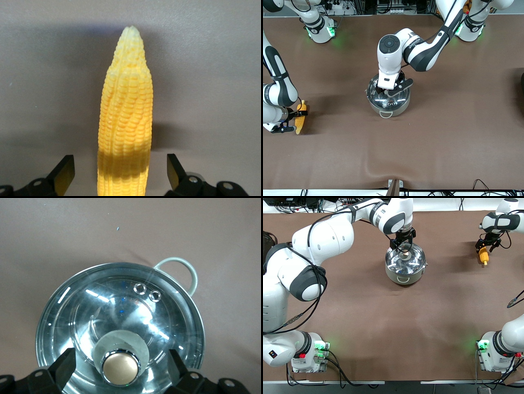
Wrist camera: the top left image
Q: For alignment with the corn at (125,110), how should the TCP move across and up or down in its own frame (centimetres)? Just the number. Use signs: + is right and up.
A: 0.6, 5.7
